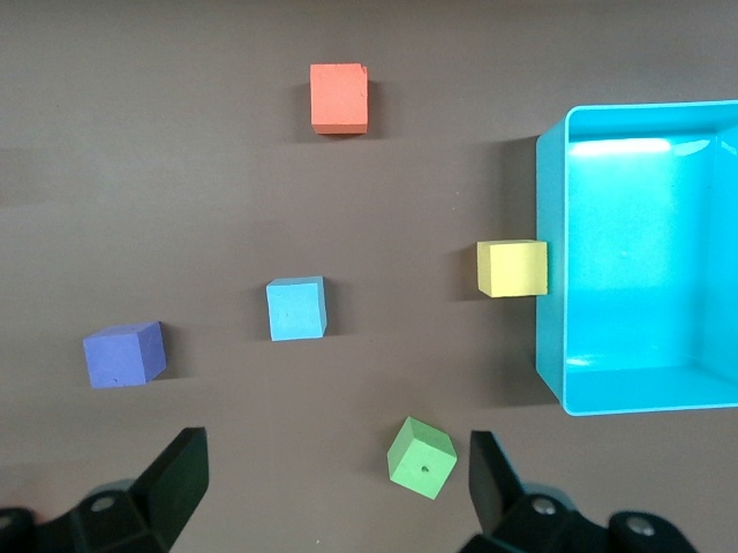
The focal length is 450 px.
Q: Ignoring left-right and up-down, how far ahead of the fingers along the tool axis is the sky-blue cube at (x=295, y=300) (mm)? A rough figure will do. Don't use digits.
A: Three hundred thirty-five millimetres
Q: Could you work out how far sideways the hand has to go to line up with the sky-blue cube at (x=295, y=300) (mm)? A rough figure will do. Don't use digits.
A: Seventy millimetres left
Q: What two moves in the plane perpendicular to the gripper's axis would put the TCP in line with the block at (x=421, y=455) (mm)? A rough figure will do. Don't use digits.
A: Seventy-two millimetres right / one hundred eighty-nine millimetres down
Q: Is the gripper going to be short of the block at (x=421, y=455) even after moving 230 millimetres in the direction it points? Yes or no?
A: Yes
